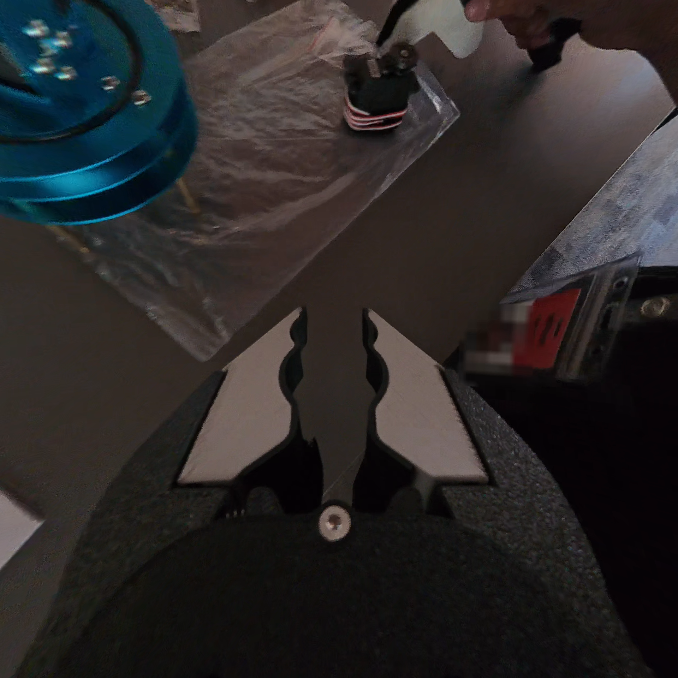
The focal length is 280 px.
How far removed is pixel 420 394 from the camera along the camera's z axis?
0.278ft

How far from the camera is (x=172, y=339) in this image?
0.580 feet

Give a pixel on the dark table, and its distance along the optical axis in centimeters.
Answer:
[458,205], 23.5 centimeters

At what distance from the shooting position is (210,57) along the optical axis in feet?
0.74

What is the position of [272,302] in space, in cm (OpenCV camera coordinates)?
(-4.5, -2.5, 19.2)

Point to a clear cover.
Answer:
(304,191)

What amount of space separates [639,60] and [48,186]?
1.813 feet

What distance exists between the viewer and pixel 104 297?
0.576 ft

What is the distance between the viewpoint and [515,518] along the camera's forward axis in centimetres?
5.6

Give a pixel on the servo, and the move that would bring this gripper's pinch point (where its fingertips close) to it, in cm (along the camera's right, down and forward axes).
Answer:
(378, 95), offset (2.8, -16.2, 5.4)

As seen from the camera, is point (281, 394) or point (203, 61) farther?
point (203, 61)

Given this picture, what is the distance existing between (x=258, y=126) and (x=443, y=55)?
19.8 cm

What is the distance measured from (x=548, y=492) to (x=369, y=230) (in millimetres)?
194

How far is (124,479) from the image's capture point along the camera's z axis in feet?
0.21

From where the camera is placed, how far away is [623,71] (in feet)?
1.01

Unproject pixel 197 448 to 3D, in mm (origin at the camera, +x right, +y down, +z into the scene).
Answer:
(-34, 27, 69)

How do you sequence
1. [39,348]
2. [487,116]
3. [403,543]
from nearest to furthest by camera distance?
[403,543] < [39,348] < [487,116]

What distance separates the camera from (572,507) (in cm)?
16.3

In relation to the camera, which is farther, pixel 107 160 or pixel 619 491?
pixel 619 491

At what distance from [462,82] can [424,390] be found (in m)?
0.32
